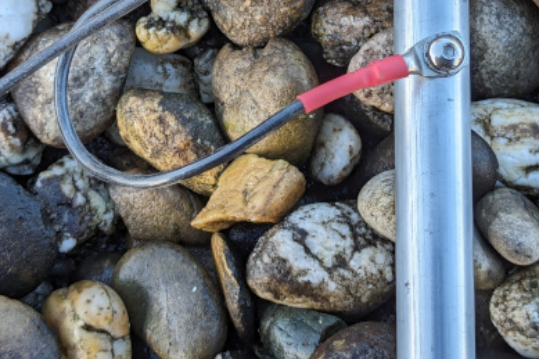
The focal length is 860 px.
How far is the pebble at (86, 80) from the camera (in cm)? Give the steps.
Opposite edges: (61, 23), (61, 146)
Physical size ≈ 4.0 cm
Size in pixels = 146 - 23 = 123 px
Depth = focal length × physical size / size in pixels = 860 × 4.0 / 123 = 28.0 cm
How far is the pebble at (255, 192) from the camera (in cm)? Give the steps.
Opposite edges: (191, 224), (305, 178)
Physical size ≈ 3.8 cm
Size in pixels = √((305 - 191)² + (224 - 178)²) = 123 px
Depth = focal length × physical size / size in pixels = 860 × 3.8 / 123 = 26.6 cm
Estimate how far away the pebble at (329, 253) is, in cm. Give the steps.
Opposite edges: (247, 260), (394, 259)
Physical size ≈ 4.5 cm
Size in pixels = √((394 - 247)² + (260 - 259)²) = 147 px
Depth = focal length × physical size / size in pixels = 860 × 4.5 / 147 = 26.3 cm
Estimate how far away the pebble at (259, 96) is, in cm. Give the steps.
Opposite edges: (273, 38), (273, 158)
Physical size ≈ 3.9 cm
Size in pixels = 158 - 38 = 120 px
Depth = focal length × physical size / size in pixels = 860 × 3.9 / 120 = 27.9 cm
